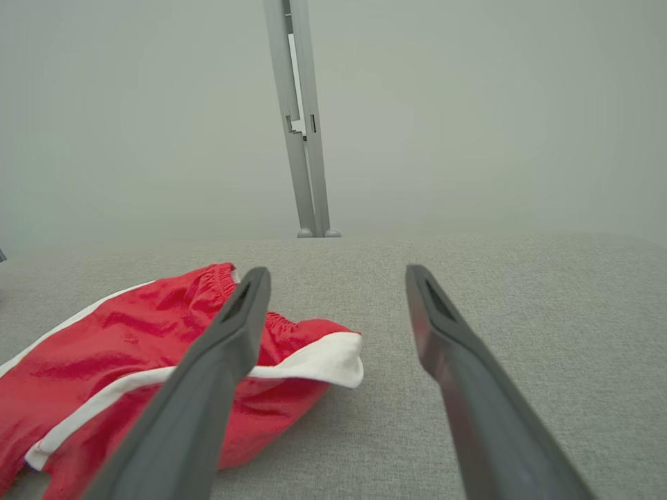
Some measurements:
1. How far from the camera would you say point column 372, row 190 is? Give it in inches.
29.8 inches
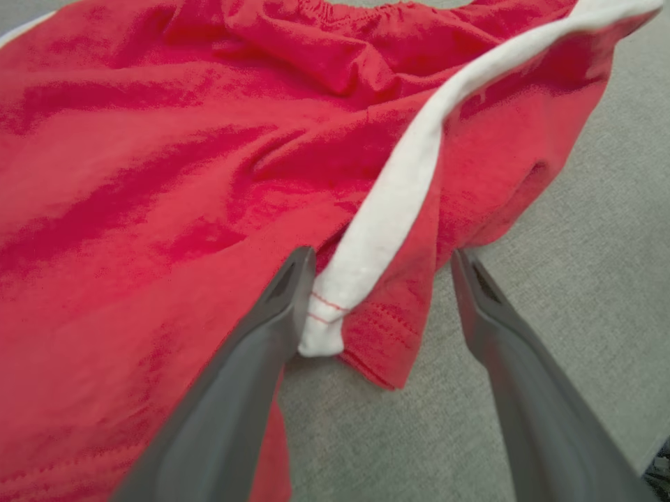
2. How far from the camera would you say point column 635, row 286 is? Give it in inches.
6.3 inches
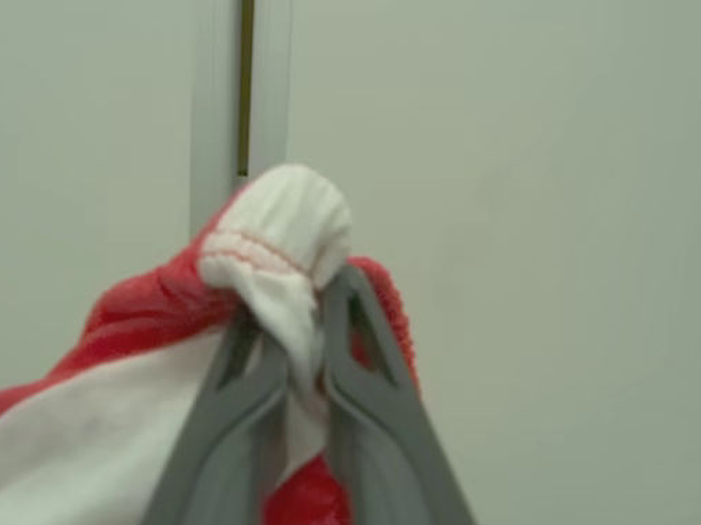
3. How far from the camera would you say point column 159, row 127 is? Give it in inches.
22.7 inches
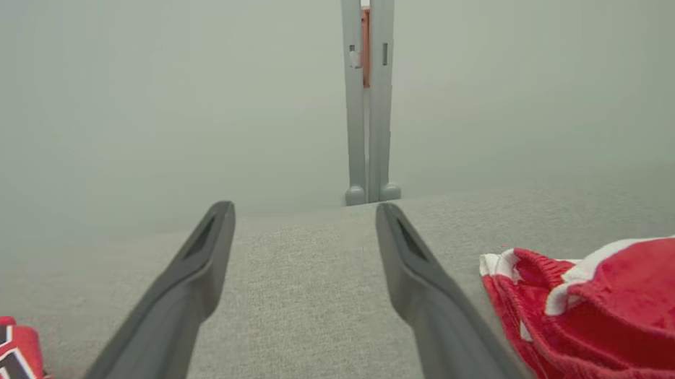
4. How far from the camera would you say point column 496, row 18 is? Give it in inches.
24.2 inches
